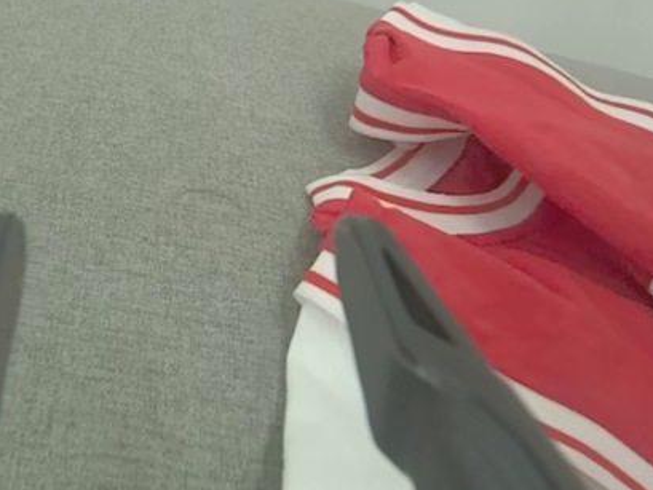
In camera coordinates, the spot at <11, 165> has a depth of 0.226m.
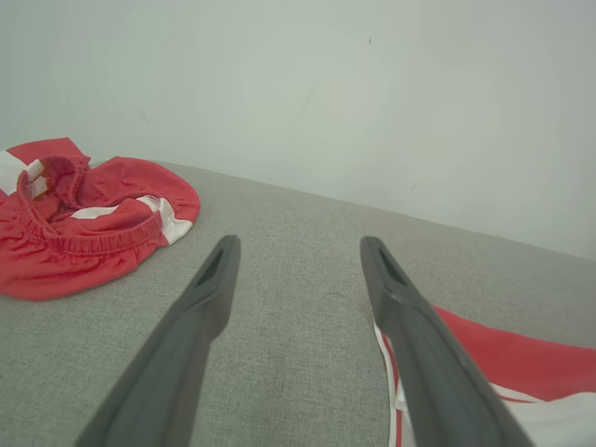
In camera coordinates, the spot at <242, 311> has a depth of 0.232m.
